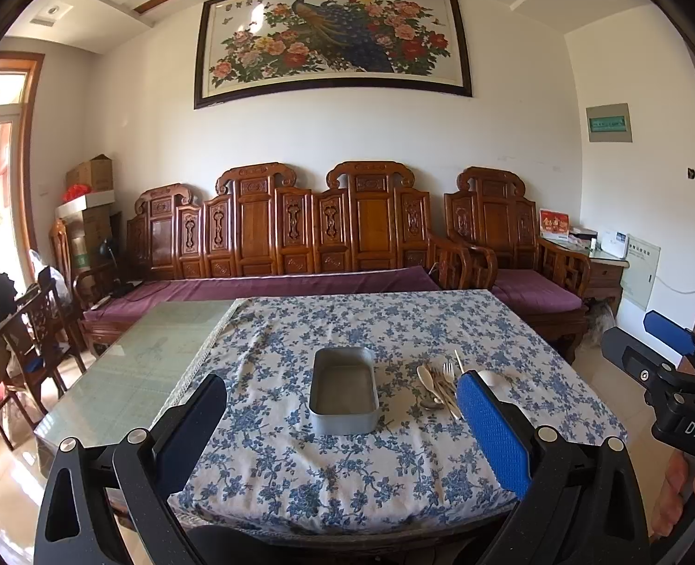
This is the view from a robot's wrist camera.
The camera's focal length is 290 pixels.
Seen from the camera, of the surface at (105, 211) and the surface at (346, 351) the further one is the surface at (105, 211).
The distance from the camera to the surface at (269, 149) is 1.60 metres.
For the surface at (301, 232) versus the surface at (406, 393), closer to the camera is the surface at (406, 393).
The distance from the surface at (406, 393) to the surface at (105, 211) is 2.25 metres.
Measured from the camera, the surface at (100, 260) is 1.38 metres away.
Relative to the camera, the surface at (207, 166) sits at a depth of 1.61 metres.
